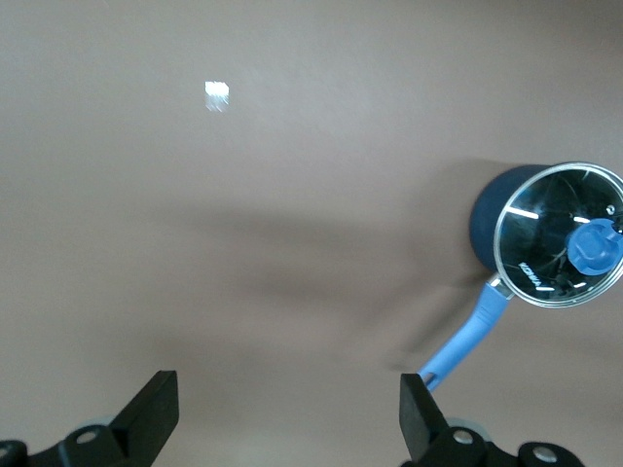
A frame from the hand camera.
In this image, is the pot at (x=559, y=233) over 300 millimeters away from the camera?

Yes.

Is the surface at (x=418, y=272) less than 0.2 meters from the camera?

No.

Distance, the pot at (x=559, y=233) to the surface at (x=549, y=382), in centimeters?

Around 29.1 centimeters.

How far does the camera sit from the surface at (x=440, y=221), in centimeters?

Around 51.1 centimeters.

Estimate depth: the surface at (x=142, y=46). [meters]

Around 0.451 meters.

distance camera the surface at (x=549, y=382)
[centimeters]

Around 57.4 centimeters.

